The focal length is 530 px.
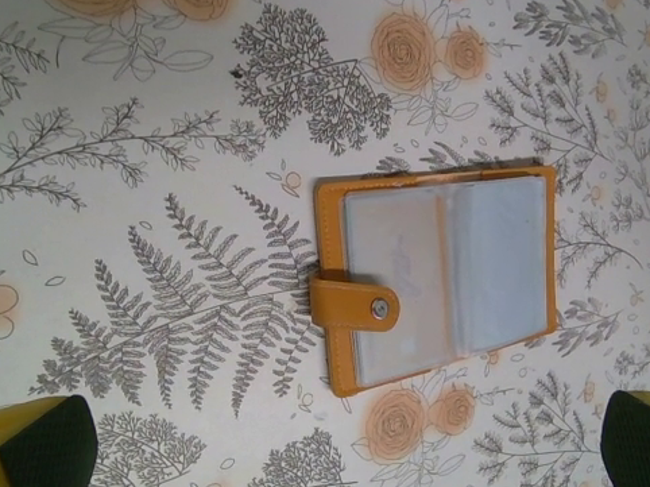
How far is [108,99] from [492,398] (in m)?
0.26

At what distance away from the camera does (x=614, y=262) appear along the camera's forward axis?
0.36 m

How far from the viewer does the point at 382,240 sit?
0.847 ft

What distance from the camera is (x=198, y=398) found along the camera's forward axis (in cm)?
23.0

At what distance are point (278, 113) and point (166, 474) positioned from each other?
163 millimetres

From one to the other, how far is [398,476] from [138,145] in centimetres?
21.3

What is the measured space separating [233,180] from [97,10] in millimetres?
84

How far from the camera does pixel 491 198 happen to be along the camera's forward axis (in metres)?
0.28

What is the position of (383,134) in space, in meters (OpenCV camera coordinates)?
(0.030, -0.055, 0.263)

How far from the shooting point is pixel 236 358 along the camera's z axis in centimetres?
23.7

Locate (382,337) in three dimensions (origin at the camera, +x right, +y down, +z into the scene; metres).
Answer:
(0.028, 0.047, 0.261)

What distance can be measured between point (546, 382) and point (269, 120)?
242mm

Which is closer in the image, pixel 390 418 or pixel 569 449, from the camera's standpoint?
pixel 390 418

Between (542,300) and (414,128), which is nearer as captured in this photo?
(414,128)

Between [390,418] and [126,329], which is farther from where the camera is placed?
[390,418]

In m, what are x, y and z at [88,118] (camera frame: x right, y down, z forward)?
(-0.091, -0.048, 0.201)

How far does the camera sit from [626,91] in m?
0.35

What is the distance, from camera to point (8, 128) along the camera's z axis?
189 mm

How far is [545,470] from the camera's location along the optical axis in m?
0.34

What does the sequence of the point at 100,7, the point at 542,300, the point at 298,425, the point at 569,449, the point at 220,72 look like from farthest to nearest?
the point at 569,449 → the point at 542,300 → the point at 298,425 → the point at 220,72 → the point at 100,7

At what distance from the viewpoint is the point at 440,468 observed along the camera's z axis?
297 millimetres

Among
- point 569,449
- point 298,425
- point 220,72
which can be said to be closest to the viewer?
point 220,72

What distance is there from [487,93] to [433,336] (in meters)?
0.14
